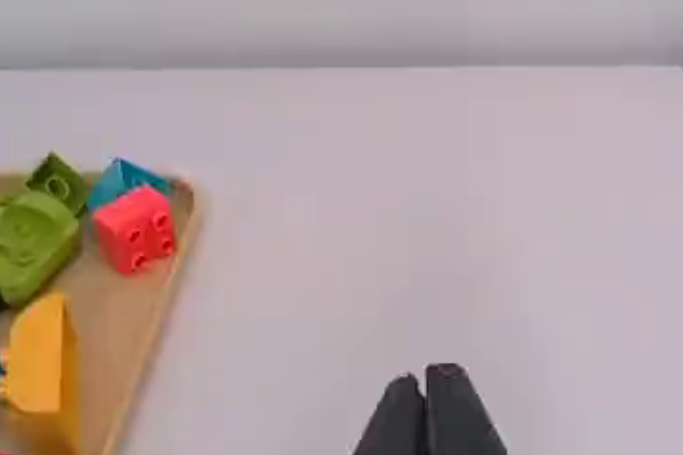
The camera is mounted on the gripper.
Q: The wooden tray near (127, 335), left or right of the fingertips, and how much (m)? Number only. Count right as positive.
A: -0.136
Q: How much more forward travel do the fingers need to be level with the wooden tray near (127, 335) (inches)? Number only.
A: 7.7
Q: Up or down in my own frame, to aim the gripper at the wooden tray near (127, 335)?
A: down
